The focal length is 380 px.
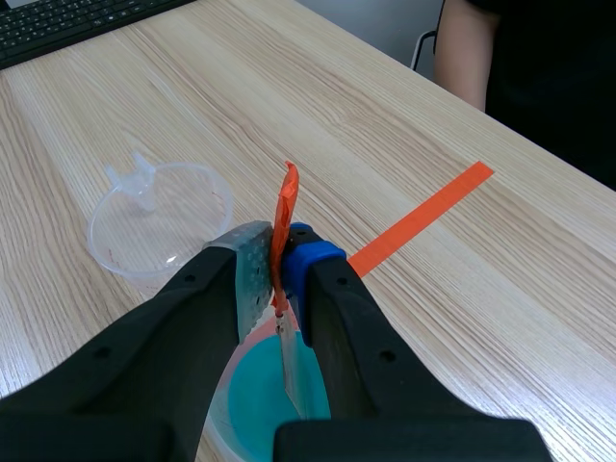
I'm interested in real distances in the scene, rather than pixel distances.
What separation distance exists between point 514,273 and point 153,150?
37.1 centimetres

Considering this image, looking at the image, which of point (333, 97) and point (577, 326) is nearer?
point (577, 326)

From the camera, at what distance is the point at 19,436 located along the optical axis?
43 mm

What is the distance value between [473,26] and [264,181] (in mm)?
405

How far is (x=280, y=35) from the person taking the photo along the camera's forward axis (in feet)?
1.710

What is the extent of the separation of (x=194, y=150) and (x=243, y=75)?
0.445 ft

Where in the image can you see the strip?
(291, 370)

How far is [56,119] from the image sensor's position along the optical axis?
1.428 feet

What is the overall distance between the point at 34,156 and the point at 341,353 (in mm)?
462

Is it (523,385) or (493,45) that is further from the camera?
(493,45)

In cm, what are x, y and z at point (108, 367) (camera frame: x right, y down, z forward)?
(-3.3, 2.2, 6.0)

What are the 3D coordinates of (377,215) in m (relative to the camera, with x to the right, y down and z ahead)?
(0.059, -0.013, 0.346)

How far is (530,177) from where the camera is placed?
0.365m

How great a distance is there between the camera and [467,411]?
0.056 m

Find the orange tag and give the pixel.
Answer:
[286, 221]

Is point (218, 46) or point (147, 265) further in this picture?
point (218, 46)

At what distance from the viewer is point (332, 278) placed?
93 mm

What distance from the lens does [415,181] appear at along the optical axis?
0.367 metres

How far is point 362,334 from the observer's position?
0.236 ft

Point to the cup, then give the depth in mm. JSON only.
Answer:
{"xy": [261, 405], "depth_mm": 240}
